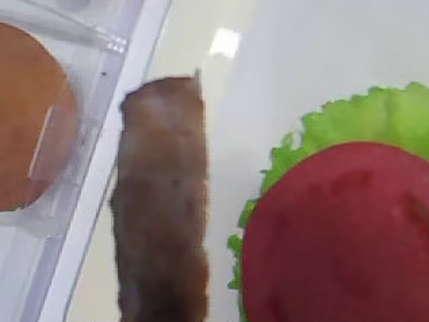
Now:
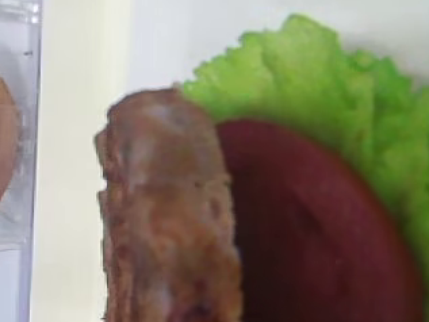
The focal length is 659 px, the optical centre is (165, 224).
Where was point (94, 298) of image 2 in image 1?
hidden
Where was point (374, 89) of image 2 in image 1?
out of view
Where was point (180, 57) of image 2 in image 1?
[274, 99]
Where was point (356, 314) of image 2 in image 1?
out of view
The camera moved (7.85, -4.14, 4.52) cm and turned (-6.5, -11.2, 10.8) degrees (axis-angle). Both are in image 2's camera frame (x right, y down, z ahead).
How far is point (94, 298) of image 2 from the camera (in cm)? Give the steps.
In image 1: hidden, so can't triangulate
Depth ≈ 27.4 cm
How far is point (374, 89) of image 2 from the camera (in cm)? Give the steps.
In image 1: out of view, so can't triangulate
Depth ≈ 12.2 cm
